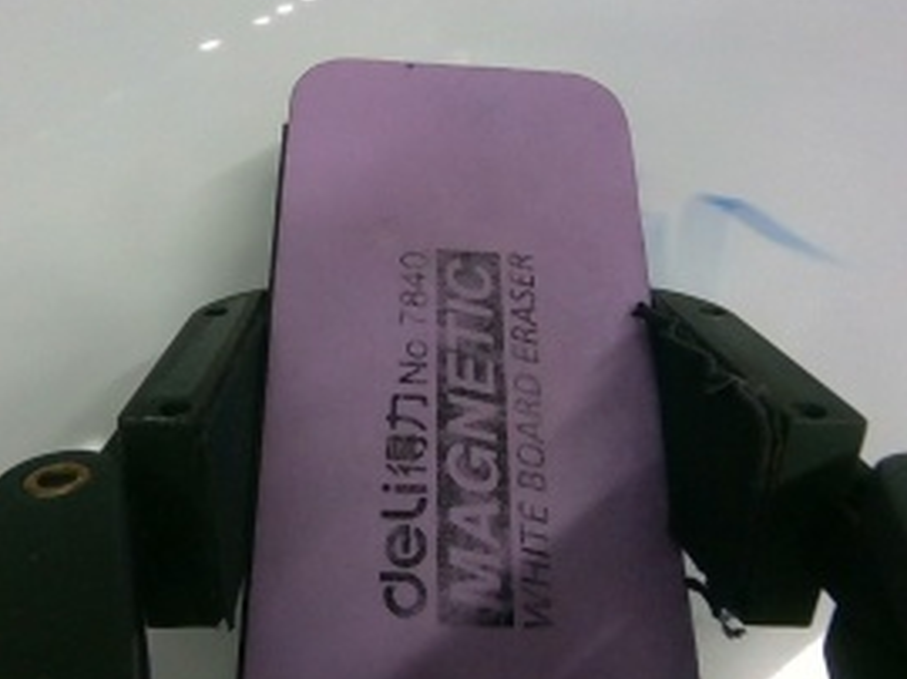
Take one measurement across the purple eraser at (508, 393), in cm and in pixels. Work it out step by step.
True size ≈ 4.5 cm
Endpoints: (267, 393), (653, 393)
Apparent size = 653 - 267 = 386 px
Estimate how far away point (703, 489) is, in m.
0.075
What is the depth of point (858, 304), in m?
0.130
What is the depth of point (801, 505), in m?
0.066
